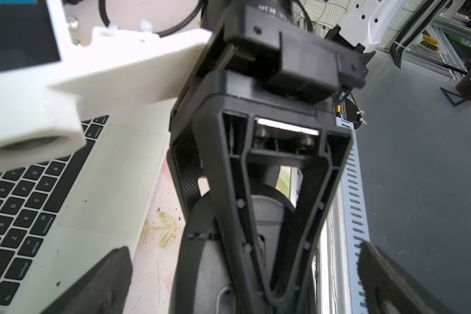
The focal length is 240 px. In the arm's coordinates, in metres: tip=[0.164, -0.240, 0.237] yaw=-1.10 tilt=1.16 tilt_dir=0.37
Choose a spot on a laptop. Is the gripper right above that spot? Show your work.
Laptop: pixel (4, 236)
Where the gripper would land: (245, 261)
Offset right in the picture ~ -0.207 m
Offset up in the picture ~ 0.054 m
Picture right, in the arm's axes = (cos(yaw), sin(yaw)) = (cos(-1.10), sin(-1.10)) = (0.454, -0.891)
Picture up, in the arm's axes = (-sin(yaw), cos(yaw)) = (0.891, 0.454)
Move = offset right * picture right + offset up * picture up = -0.207 * (0.454, -0.891) + 0.054 * (0.891, 0.454) = (-0.046, 0.209) m
New position = tip + move = (0.164, -0.240) + (-0.046, 0.209) = (0.118, -0.031) m
Length of the move = sqrt((-0.046)**2 + 0.209**2) = 0.214 m
Lined up (within 0.02 m)? 0.214 >= 0.02, so no
